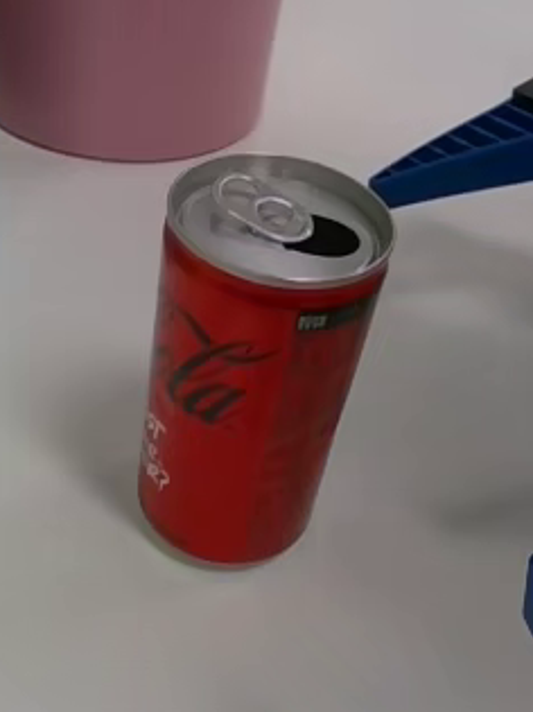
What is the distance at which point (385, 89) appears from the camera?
1.671 ft

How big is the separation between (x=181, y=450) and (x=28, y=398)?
8.7 cm

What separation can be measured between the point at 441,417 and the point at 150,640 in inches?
5.27

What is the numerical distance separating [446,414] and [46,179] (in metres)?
0.202

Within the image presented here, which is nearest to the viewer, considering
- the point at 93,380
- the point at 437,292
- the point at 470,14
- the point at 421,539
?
the point at 421,539

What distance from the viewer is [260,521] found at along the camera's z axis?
0.236m

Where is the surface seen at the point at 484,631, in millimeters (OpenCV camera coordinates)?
(60, 76, 251)

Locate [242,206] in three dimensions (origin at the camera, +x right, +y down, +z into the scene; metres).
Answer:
(-0.006, -0.034, 0.201)

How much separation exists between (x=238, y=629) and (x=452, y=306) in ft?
0.581

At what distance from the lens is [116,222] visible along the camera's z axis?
0.371 m

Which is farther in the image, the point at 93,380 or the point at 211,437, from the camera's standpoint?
the point at 93,380

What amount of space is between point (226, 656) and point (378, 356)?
0.138m

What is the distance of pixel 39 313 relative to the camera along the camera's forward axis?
1.051ft

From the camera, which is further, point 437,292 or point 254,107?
point 254,107

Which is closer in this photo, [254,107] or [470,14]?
[254,107]

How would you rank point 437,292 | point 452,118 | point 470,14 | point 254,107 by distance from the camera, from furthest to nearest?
point 470,14 → point 452,118 → point 254,107 → point 437,292

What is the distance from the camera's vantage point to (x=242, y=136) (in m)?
0.440

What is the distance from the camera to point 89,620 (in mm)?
233

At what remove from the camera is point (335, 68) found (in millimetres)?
521

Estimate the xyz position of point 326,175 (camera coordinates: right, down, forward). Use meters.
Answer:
(0.014, -0.044, 0.218)

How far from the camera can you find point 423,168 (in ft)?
1.000

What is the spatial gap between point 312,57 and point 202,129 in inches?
5.82

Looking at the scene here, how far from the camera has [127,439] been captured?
28.2 centimetres
